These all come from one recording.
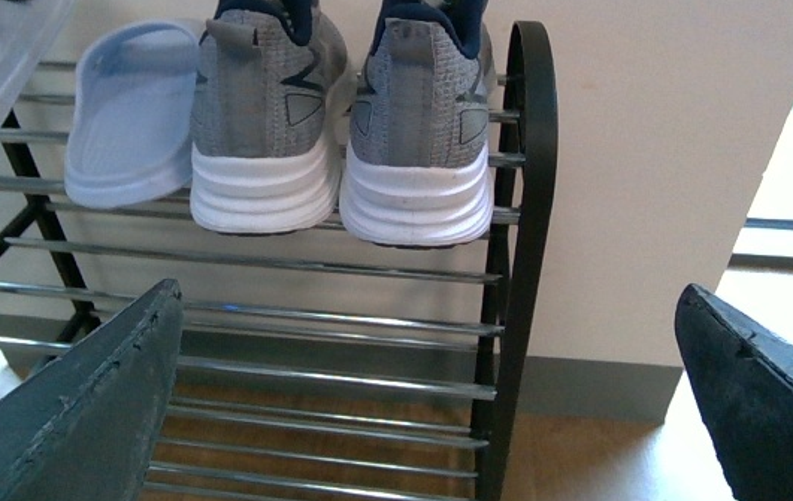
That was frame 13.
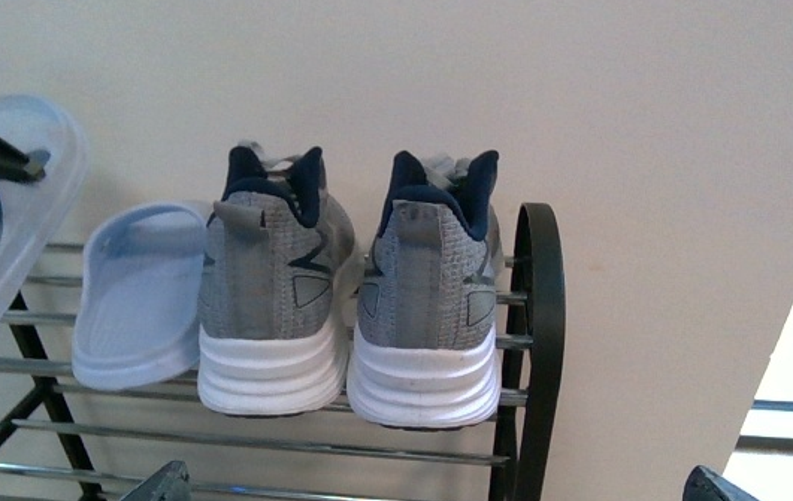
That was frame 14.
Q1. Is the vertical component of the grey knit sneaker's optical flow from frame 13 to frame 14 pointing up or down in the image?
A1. Down

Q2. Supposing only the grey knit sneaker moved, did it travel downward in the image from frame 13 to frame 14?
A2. Yes

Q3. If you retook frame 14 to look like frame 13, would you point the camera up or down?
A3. Down

